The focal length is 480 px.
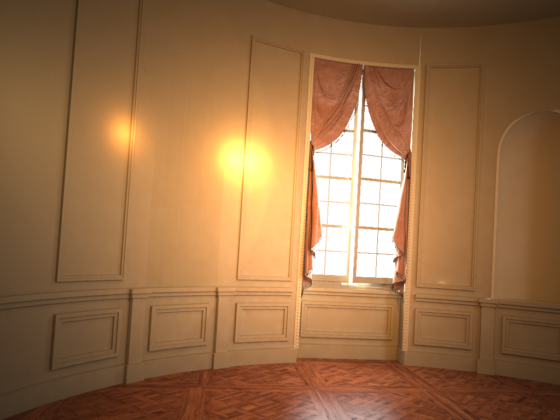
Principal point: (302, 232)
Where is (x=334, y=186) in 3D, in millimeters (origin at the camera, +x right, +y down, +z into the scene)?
(411, -593, 6228)

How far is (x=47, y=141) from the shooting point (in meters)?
3.81

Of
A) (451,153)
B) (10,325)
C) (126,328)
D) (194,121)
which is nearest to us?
(10,325)

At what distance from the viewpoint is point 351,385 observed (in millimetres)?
4928

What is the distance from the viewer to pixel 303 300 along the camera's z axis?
613 centimetres

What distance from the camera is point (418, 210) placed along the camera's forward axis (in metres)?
6.07

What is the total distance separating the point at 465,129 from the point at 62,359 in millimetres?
5053

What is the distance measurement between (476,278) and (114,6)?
4.86 m

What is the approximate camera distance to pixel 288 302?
19.0 ft

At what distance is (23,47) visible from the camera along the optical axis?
140 inches

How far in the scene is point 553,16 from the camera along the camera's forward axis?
5.72 metres

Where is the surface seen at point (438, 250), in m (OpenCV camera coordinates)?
(1.69, 0.22, 6.02)

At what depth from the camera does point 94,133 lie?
4.25 meters

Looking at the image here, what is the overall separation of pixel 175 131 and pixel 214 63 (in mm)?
938

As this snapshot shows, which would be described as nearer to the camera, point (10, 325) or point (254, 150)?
point (10, 325)

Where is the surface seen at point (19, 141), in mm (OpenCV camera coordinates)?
(-2076, -669, 3565)

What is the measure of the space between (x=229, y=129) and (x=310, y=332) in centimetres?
267

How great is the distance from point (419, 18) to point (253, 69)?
2.17 meters

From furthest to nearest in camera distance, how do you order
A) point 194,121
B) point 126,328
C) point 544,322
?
point 544,322 > point 194,121 > point 126,328

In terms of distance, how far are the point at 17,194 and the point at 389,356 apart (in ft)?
15.0

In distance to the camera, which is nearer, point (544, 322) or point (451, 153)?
point (544, 322)

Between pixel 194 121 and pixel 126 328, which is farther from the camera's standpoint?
pixel 194 121

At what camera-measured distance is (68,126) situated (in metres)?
3.98
